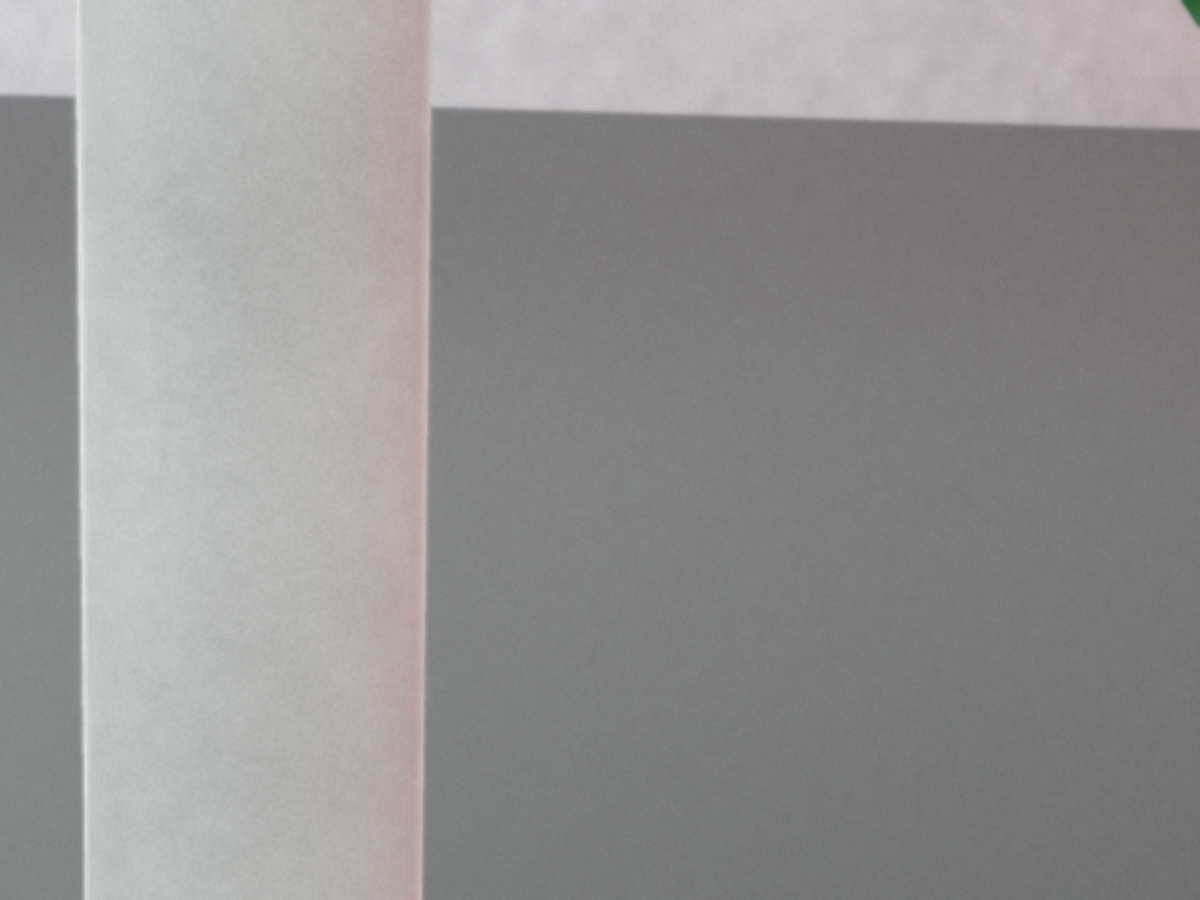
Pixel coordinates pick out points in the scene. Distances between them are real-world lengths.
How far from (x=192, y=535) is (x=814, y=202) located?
10.403ft

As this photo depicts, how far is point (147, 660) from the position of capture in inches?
17.95

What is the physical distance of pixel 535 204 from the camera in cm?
341.0

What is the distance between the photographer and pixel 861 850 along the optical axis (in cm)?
127.1

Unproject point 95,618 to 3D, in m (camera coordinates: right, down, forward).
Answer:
(-0.068, 0.023, 0.463)

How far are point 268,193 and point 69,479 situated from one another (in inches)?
57.44

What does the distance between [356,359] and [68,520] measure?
134.3cm

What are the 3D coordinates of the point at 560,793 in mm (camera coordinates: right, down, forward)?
(-15, 132, 1322)

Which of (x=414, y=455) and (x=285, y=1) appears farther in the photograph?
(x=414, y=455)

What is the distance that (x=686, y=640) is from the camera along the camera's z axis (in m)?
1.59

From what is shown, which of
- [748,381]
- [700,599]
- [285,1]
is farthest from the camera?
[748,381]

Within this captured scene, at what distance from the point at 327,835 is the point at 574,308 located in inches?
87.54

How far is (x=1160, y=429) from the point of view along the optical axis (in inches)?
89.45

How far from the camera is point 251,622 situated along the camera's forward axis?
1.481 ft

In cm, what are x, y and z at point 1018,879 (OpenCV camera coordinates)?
(15.1, 15.5, 124.7)

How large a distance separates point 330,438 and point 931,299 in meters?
2.44

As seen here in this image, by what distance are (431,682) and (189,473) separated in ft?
3.40

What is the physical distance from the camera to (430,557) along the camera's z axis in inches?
68.27

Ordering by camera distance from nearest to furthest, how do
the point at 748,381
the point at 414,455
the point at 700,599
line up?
the point at 414,455 < the point at 700,599 < the point at 748,381

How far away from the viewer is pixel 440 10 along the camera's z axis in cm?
450.5

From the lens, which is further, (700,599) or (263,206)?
(700,599)

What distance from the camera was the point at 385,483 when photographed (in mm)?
457
